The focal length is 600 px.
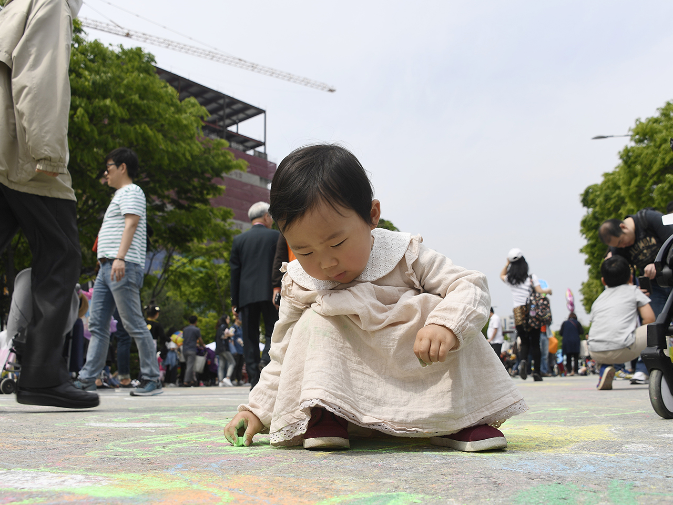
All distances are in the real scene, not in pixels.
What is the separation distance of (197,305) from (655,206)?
81.9 feet

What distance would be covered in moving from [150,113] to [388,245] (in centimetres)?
1372

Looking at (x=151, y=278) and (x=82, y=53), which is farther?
(x=151, y=278)

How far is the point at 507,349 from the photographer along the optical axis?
37526 mm

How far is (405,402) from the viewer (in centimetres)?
187

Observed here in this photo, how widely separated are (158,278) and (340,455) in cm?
1985

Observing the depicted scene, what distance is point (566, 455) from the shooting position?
1628 mm

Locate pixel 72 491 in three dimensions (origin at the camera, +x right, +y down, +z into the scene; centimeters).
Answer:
(-53, 47, 120)

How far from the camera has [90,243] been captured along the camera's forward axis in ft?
46.9

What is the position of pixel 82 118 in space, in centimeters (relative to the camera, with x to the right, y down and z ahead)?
(-537, -285, 1272)

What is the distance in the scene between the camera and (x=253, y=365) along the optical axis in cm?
639

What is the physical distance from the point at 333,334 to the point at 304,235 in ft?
1.12

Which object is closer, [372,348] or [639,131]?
[372,348]

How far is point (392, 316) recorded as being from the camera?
1.91 m

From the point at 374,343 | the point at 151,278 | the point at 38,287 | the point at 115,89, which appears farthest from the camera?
the point at 151,278

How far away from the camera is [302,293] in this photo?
2095 mm

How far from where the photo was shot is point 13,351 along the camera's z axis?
19.3 ft

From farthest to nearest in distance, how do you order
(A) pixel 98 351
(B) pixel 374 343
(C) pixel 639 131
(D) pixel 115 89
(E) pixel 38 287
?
(C) pixel 639 131 > (D) pixel 115 89 > (A) pixel 98 351 > (E) pixel 38 287 > (B) pixel 374 343

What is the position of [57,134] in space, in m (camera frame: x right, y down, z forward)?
(-1.56, -0.66, 3.36)

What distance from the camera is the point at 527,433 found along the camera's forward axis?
7.55 ft

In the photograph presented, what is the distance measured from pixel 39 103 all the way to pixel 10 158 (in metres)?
0.35

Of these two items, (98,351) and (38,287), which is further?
(98,351)

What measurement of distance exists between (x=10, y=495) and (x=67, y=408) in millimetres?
2806
